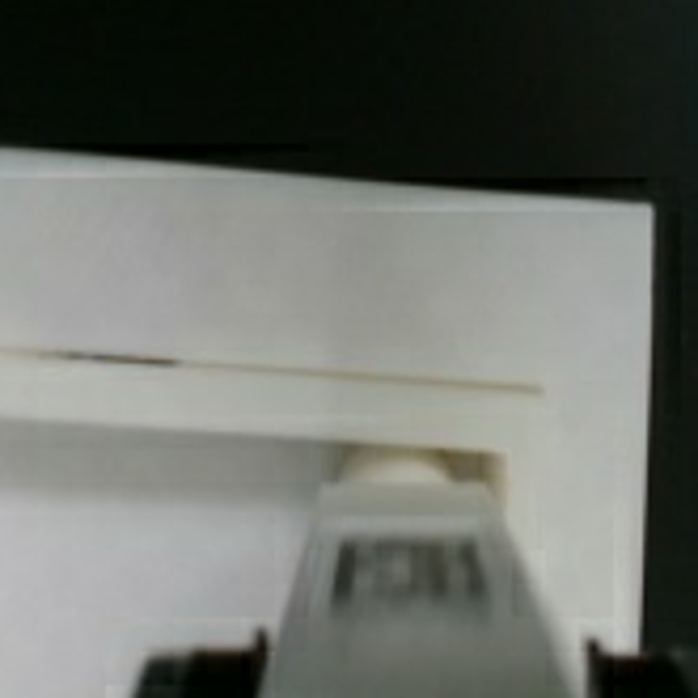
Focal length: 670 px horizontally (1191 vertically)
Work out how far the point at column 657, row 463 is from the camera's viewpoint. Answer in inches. 6.0 inches
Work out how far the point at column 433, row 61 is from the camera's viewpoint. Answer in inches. 5.8 inches
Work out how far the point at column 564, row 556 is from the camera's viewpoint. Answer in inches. 4.9 inches
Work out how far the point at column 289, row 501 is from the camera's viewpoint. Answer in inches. 6.0 inches
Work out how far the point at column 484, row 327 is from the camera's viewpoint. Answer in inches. 4.9 inches
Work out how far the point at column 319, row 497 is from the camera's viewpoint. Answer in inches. 5.9 inches
